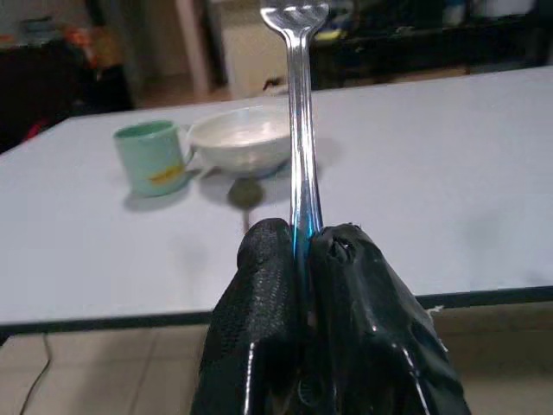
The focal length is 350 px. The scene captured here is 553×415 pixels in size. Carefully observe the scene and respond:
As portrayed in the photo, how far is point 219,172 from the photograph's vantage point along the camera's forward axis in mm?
492

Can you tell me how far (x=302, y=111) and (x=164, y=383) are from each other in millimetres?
981

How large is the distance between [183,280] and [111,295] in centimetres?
6.3

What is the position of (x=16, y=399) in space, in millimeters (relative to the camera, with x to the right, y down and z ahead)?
(-688, 499, 933)

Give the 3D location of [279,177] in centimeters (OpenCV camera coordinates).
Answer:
(0.2, -4.1, 46.1)

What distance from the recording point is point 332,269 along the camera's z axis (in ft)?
0.23

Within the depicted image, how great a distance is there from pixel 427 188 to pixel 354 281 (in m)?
0.38

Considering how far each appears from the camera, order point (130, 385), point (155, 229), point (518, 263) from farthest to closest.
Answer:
1. point (130, 385)
2. point (155, 229)
3. point (518, 263)

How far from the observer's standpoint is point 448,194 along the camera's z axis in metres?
0.39

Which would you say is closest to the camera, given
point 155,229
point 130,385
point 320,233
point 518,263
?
point 320,233

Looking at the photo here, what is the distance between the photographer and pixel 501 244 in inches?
12.31

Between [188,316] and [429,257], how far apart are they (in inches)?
8.34

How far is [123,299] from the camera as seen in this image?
0.30m

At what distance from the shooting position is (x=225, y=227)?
37.9 cm

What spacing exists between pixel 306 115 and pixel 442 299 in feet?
0.71

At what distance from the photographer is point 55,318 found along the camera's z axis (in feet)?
0.96

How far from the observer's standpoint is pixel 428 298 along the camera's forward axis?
272mm

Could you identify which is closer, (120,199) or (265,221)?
(265,221)

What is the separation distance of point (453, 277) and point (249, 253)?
26.0 cm

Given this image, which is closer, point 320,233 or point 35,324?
point 320,233

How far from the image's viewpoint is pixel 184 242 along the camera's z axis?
1.201 ft

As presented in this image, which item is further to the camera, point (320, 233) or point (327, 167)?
point (327, 167)

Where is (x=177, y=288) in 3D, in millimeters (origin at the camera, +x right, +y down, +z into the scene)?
(-88, 70, 310)
